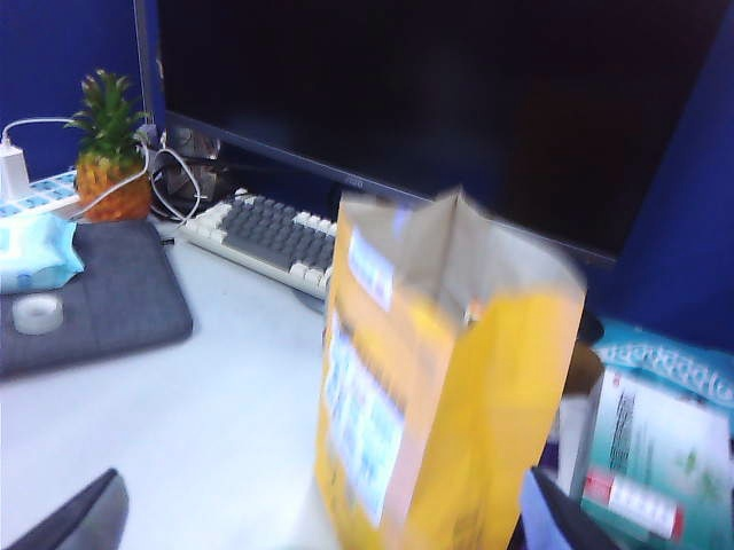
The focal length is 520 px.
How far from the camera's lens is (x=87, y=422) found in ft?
1.63

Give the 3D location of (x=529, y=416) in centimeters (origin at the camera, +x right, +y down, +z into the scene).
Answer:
(8.7, 8.0, 29.2)

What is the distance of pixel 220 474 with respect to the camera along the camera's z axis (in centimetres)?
46.6

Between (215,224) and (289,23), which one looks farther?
(215,224)

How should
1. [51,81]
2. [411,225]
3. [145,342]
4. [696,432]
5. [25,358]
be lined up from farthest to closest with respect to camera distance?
[51,81]
[145,342]
[25,358]
[696,432]
[411,225]

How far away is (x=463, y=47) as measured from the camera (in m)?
0.51

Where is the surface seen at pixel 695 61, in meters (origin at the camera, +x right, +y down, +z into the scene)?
(0.268, -0.177, 0.434)

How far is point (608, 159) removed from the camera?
499mm

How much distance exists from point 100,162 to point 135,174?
4.7 cm

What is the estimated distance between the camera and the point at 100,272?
0.66 meters

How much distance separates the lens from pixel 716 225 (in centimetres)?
59.1

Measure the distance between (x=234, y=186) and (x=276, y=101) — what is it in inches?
10.28

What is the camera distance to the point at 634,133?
479 millimetres

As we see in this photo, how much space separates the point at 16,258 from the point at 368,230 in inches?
18.99

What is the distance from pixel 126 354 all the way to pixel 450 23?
19.11 inches

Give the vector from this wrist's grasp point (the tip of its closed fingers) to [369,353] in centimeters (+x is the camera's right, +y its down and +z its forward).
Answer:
(0.7, 1.0, 21.2)

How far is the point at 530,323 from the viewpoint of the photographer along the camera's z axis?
10.47 inches

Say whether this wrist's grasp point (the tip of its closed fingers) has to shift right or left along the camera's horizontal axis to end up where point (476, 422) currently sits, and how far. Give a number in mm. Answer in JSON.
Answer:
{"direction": "right", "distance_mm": 64}

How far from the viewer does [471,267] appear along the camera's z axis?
1.192ft

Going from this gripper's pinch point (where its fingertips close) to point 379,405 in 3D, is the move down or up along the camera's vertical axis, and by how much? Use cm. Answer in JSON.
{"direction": "down", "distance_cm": 4.0}

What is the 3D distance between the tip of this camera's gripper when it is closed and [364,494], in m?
0.27

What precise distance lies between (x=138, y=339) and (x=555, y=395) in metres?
0.46

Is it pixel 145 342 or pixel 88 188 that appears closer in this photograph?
pixel 145 342

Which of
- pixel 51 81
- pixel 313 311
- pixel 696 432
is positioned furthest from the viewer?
pixel 51 81

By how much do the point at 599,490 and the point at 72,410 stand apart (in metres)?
0.47

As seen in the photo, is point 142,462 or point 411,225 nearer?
point 411,225

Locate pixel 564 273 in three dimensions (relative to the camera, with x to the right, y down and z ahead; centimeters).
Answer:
(11.1, 0.0, 30.3)
